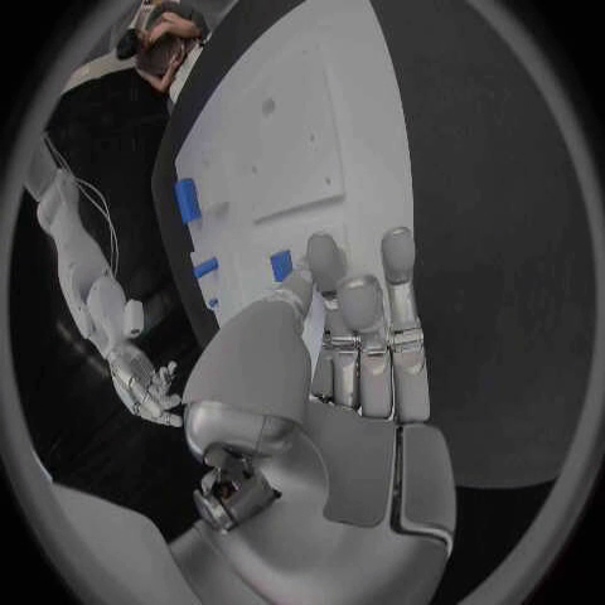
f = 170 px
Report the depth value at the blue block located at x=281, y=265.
Around 0.149 m.
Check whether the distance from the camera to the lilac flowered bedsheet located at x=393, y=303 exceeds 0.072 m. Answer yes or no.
I can't tell, because I don't see any lilac flowered bedsheet.
